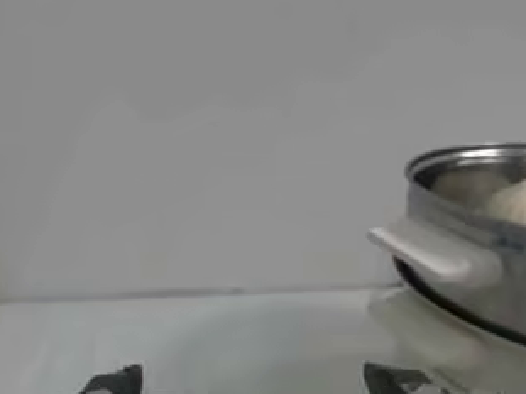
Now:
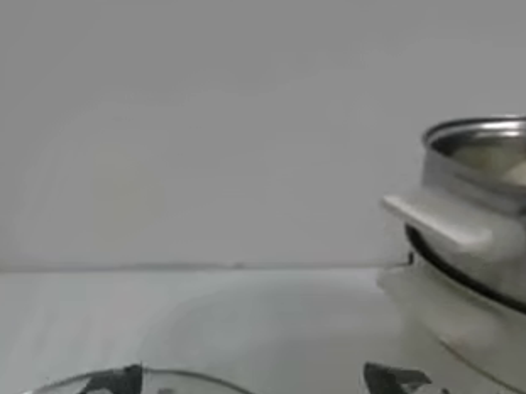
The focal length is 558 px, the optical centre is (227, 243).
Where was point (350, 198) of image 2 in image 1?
[343, 222]
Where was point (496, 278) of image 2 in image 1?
[477, 304]
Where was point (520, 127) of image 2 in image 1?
[498, 154]
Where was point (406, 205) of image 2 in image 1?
[391, 237]
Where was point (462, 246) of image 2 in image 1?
[443, 276]
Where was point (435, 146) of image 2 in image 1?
[417, 178]
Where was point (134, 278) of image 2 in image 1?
[135, 305]
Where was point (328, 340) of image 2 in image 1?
[325, 362]
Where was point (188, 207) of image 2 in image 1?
[186, 235]
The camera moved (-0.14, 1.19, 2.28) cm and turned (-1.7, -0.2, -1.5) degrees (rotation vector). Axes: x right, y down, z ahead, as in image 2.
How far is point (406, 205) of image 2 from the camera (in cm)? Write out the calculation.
In image 1: (391, 237)
Lens distortion: small
Without the rotation = (391, 237) rotated by (1.7, 0.2, 1.5) degrees = (394, 225)
Shift in y = 225 - 205 = 20 px
Pixels from centre = 225 - 243 = -18 px
Depth = (focal length × move down - pixels from centre × move ahead) / shift = (558 × 1.19 - (-18) × 2.28) / 20 = (664.02 - (-41.04)) / 20 = 705.06 / 20 = 35.3 cm
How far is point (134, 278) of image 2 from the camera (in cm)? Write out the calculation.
In image 1: (135, 305)
Lens distortion: small
Without the rotation = (135, 305) rotated by (1.7, 0.2, 1.5) degrees = (136, 286)
Shift in y = 286 - 278 = 8 px, too small to triangulate
Depth by eye ≈ 67.6 cm
